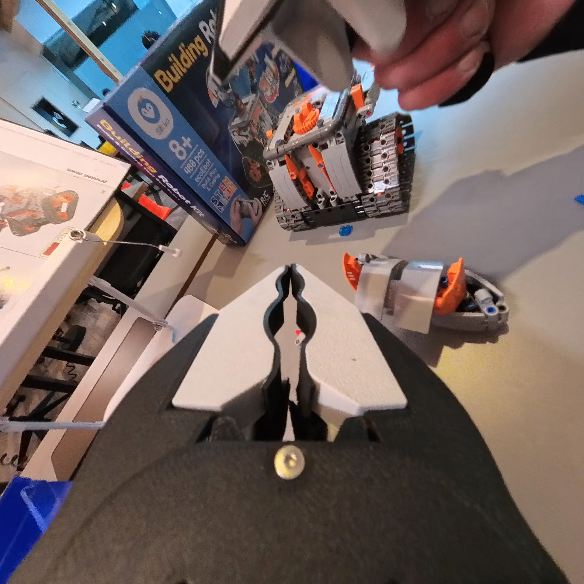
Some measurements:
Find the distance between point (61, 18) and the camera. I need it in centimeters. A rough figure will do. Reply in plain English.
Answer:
The distance from the camera to point (61, 18) is 429 cm.
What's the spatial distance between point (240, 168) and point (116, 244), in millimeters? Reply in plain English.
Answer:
Point (240, 168) and point (116, 244) sit about 1211 mm from each other.
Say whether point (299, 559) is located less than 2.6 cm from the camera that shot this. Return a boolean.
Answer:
False
